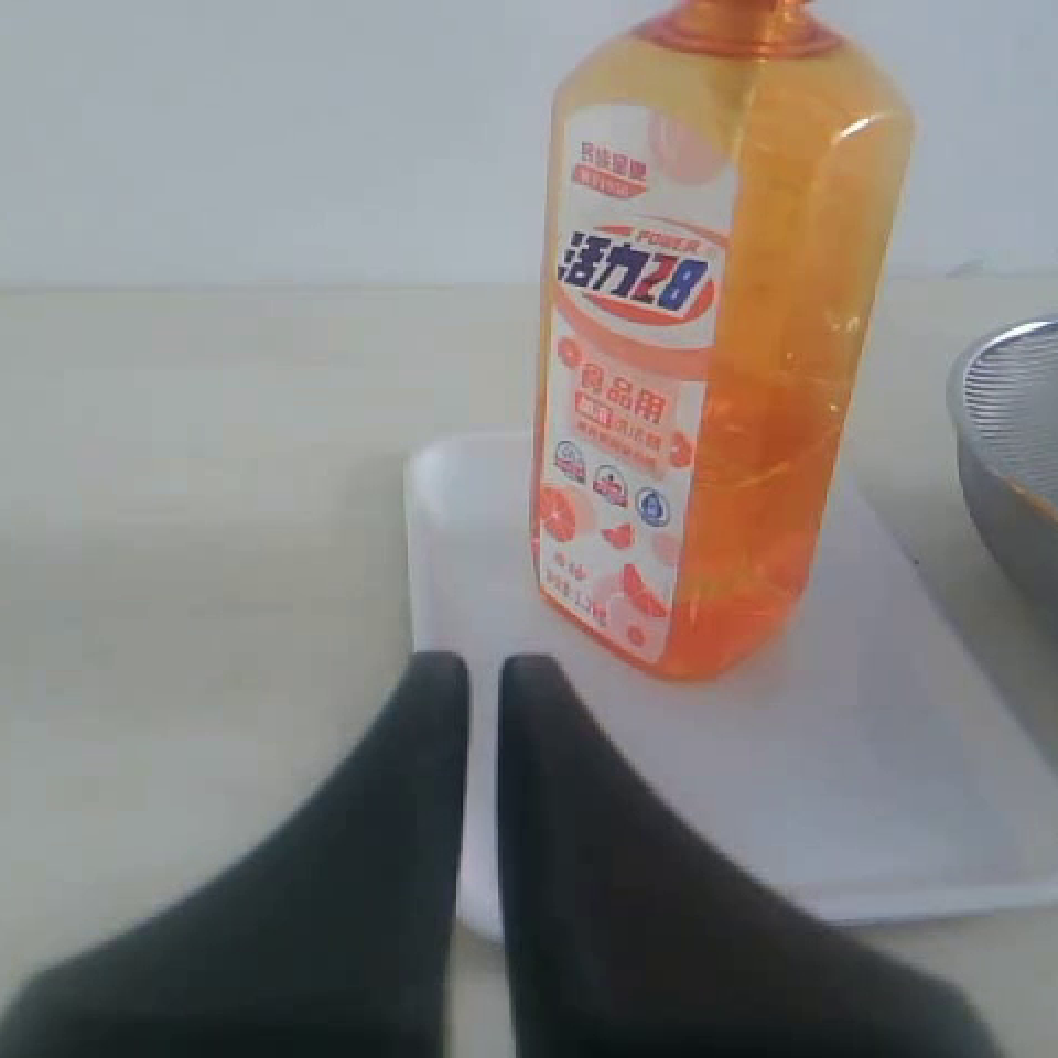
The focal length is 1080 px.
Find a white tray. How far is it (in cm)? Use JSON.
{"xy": [854, 765], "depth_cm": 35.3}
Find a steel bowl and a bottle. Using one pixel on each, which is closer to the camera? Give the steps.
Steel bowl: at (1045, 395), depth ≈ 45.2 cm
Bottle: at (728, 155), depth ≈ 27.5 cm
Comparison: 27.5 < 45.2
Closer to the camera: bottle
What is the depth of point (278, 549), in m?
0.448
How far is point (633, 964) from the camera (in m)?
0.059
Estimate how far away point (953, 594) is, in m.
0.426
